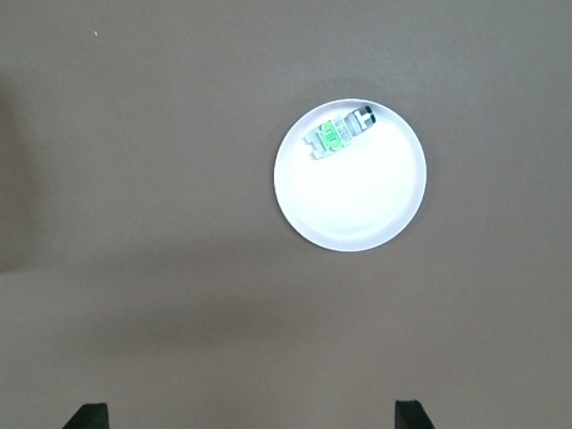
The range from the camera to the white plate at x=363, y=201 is 60.7 cm.
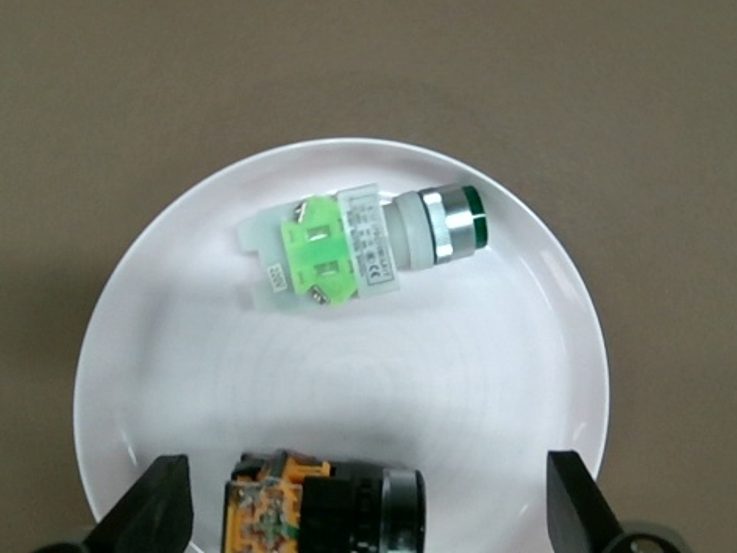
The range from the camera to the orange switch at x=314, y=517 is 20.4 cm.
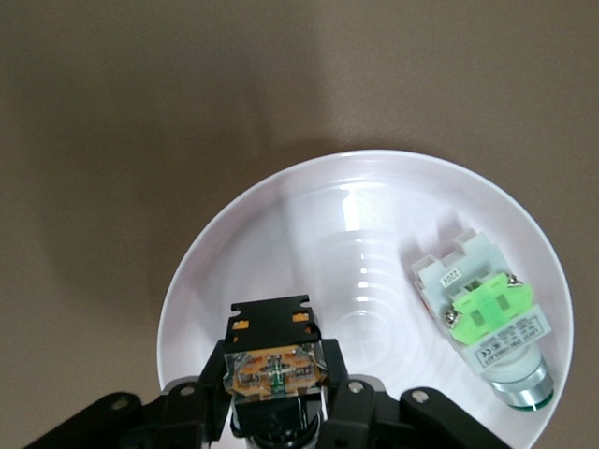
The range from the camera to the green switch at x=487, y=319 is 14.7 cm.
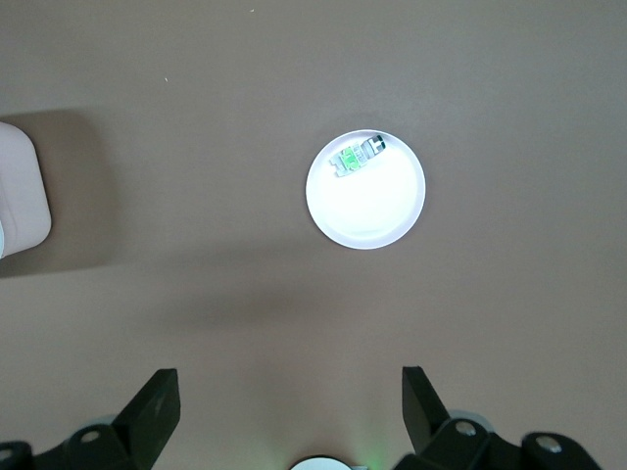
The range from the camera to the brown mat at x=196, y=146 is 59.9 cm.
